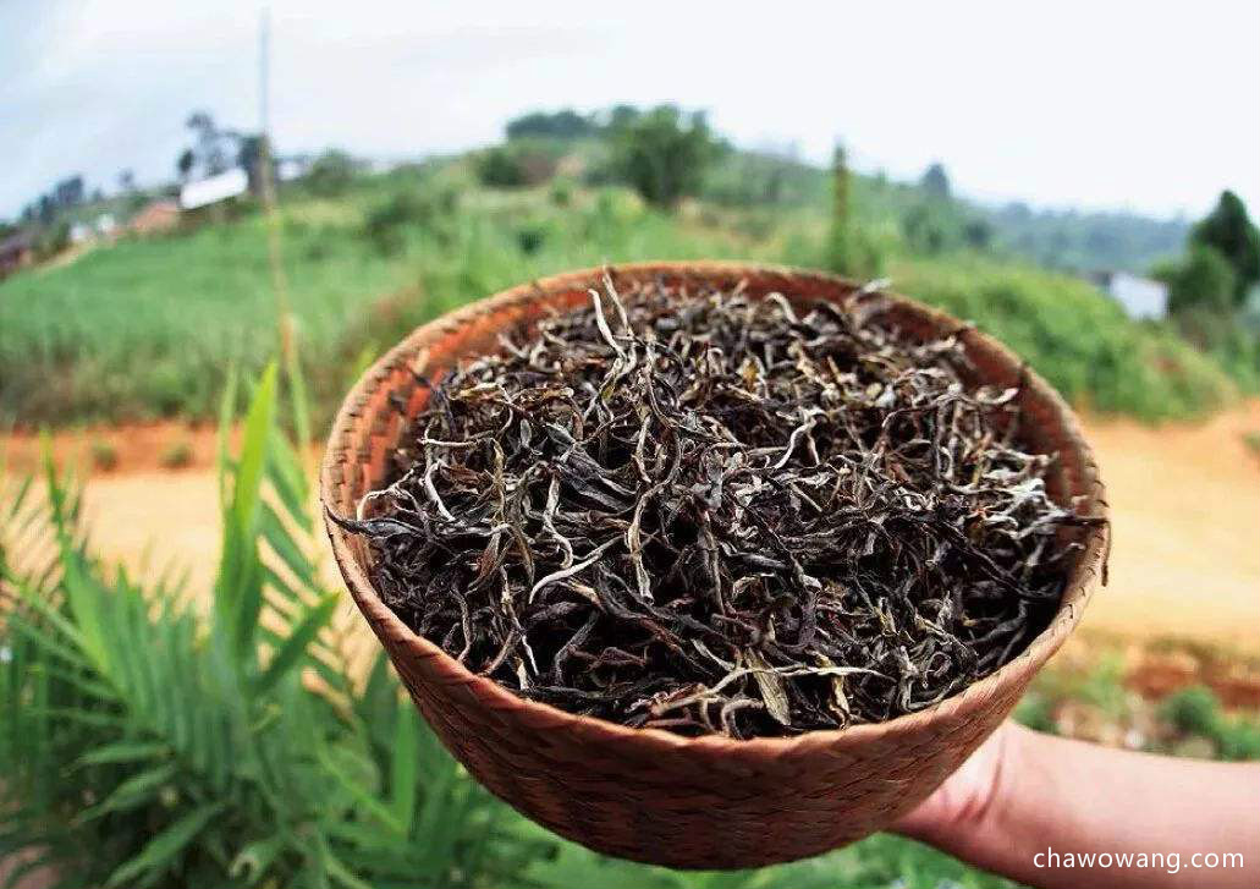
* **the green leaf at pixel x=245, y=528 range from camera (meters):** 1.787
